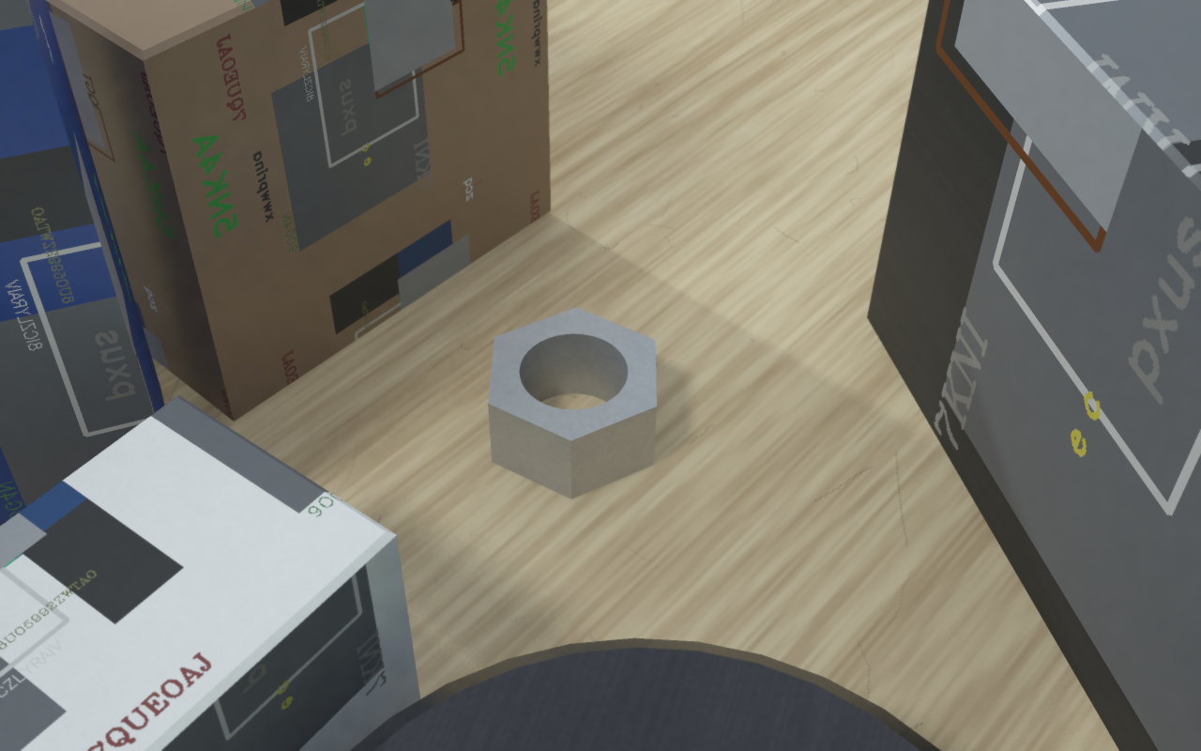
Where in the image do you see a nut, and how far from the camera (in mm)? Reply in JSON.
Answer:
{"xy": [570, 367], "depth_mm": 228}

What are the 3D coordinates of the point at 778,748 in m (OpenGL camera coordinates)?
(0.019, -0.039, -0.147)

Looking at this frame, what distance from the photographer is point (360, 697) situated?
166 mm

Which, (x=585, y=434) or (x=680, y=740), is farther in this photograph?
(x=585, y=434)

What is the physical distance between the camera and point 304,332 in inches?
9.02

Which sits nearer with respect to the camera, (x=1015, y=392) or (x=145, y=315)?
(x=1015, y=392)

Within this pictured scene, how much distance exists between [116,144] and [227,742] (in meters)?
0.094

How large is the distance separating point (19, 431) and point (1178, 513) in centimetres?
14.3

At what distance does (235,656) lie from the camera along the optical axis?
0.144 metres

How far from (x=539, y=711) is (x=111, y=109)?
0.105 meters

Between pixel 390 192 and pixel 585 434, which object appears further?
pixel 390 192

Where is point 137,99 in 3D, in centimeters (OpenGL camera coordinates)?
(-6.2, 3.7, -18.6)

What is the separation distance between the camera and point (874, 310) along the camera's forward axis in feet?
0.794

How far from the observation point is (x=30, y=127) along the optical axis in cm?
15.2

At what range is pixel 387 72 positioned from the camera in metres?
0.214

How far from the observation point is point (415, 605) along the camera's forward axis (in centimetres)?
20.2

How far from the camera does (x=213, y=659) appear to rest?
14.3cm

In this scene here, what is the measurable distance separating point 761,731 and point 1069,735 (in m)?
0.062
